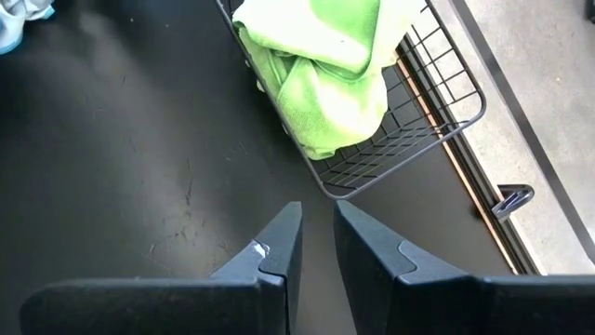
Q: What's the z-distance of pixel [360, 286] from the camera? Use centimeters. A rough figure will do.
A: Roughly 8 cm.
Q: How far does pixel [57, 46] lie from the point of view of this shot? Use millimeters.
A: Roughly 380 mm.
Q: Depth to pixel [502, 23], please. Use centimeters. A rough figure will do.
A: Roughly 161 cm.
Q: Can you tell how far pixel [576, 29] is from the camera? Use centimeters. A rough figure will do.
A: Roughly 170 cm.
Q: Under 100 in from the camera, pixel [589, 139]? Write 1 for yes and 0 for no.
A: 1
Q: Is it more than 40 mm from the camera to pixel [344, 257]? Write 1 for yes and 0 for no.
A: 1
